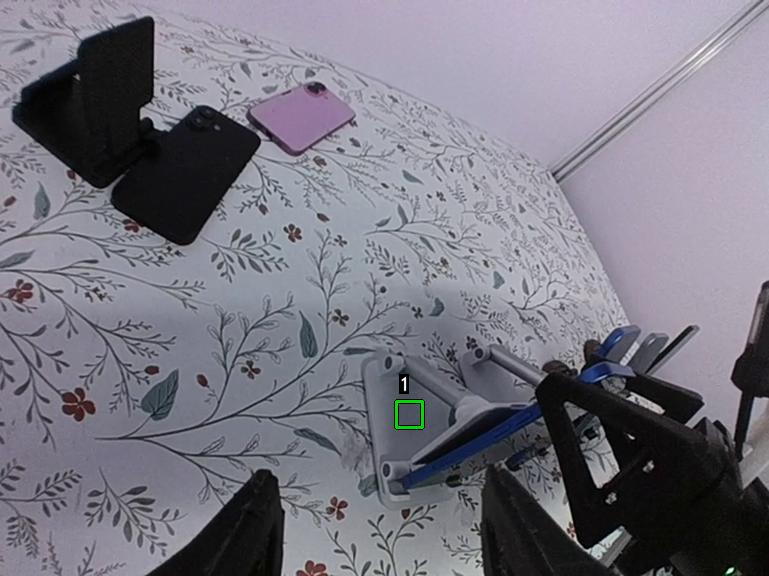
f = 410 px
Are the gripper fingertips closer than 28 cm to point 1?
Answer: Yes
